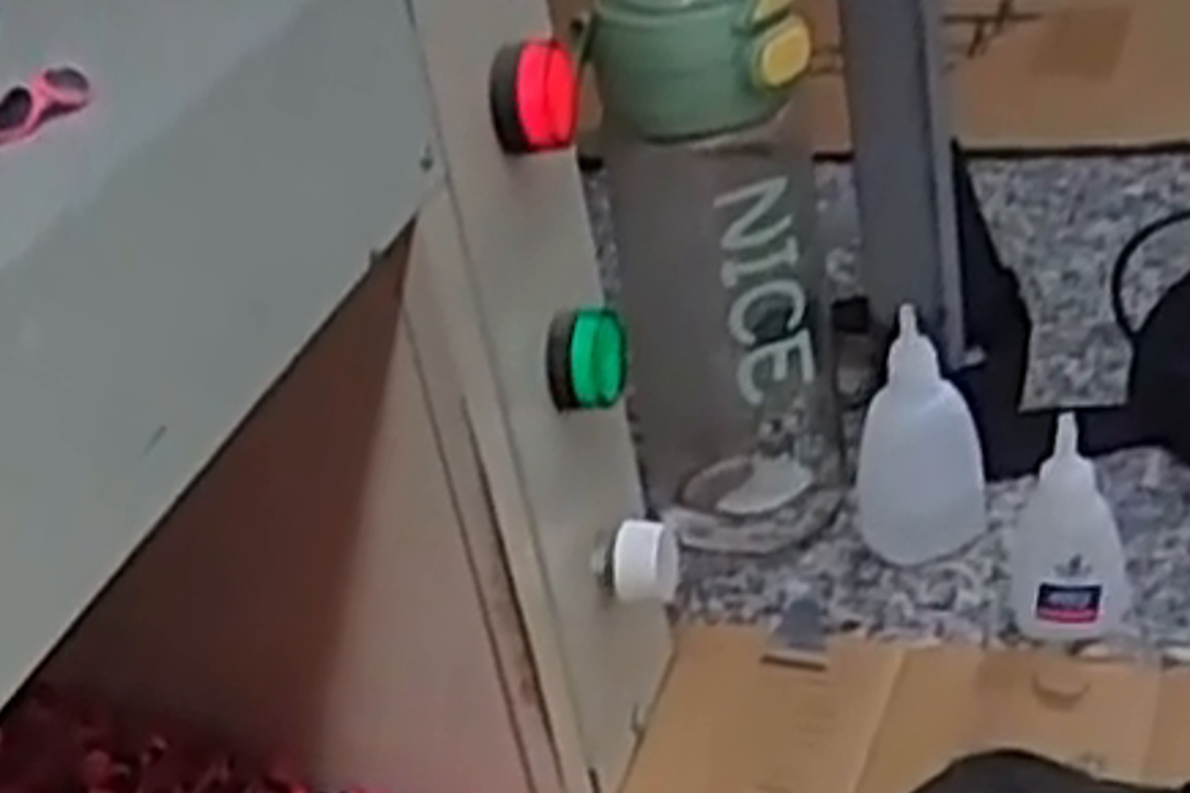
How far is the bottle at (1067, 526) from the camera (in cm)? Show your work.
Endpoints: (1063, 413), (1073, 642)
True size ≈ 7.4 cm
Size in the image = √((1073 − 1063)² + (642 − 413)²) = 229 px
Focal length ≈ 1920 px
Depth = focal length × true size / size in the image = 1920 × 7.4 / 229 = 62.0 cm
